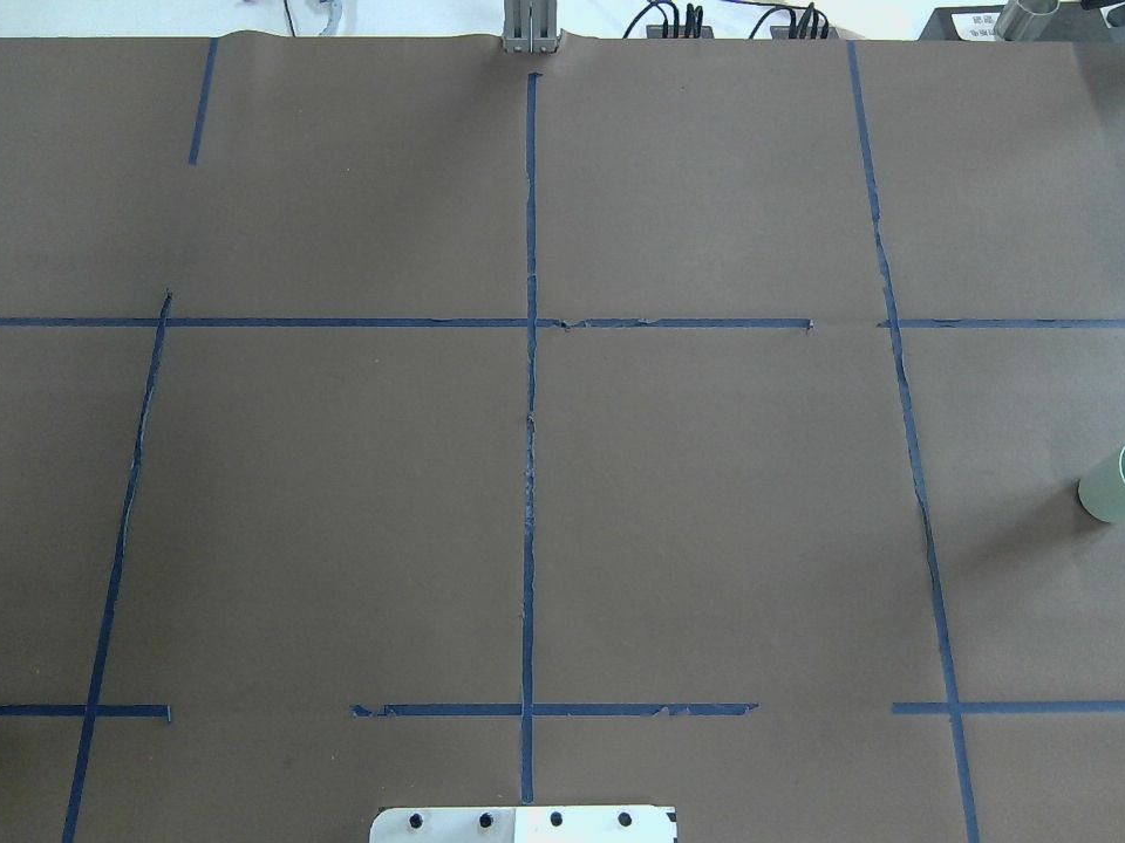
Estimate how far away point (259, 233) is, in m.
0.936
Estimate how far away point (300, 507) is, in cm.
82.1
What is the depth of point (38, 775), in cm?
73.2
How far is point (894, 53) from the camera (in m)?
1.032
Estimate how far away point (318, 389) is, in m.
0.867
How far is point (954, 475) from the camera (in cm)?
83.6
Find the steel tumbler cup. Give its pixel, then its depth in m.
(1015, 22), 1.081 m
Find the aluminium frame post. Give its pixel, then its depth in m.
(530, 26), 0.992 m
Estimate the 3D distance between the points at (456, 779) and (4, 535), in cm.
51.0
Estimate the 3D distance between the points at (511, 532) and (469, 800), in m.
0.247
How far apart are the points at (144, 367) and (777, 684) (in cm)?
72.5
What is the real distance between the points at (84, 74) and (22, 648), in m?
0.704
